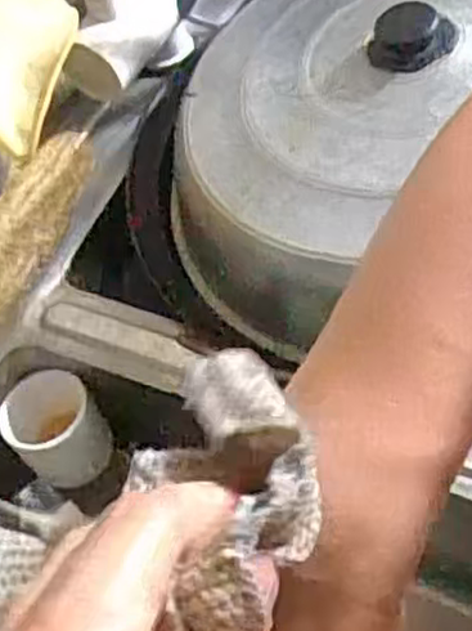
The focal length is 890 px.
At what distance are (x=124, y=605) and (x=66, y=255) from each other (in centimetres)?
49.6

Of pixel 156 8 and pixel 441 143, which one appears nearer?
pixel 441 143

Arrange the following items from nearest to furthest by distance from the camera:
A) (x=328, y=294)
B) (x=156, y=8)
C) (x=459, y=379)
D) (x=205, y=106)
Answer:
(x=459, y=379)
(x=328, y=294)
(x=205, y=106)
(x=156, y=8)

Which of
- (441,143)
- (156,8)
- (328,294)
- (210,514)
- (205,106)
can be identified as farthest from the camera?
(156,8)

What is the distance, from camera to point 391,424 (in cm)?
23.8

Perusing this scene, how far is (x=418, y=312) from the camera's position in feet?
0.813

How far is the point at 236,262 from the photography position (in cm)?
55.6

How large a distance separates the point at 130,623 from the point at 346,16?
0.495 meters

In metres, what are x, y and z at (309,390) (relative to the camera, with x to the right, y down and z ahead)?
(0.022, 0.021, 0.261)

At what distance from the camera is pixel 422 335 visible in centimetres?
24.4

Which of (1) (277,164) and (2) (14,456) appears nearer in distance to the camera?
(1) (277,164)

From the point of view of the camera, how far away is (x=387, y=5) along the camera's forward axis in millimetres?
566

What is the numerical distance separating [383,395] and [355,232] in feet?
0.879

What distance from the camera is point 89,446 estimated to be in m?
0.629

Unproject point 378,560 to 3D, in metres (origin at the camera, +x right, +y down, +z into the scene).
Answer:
(0.037, 0.062, 0.232)

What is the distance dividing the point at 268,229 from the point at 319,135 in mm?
68

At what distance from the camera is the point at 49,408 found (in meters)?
0.630

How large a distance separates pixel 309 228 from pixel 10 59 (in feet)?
0.621

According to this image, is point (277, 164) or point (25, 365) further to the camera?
point (25, 365)

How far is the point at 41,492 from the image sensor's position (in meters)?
0.624

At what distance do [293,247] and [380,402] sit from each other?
11.14 inches

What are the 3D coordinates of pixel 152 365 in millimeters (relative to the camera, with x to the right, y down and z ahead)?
(-53, 31, 580)

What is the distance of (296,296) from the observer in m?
0.526
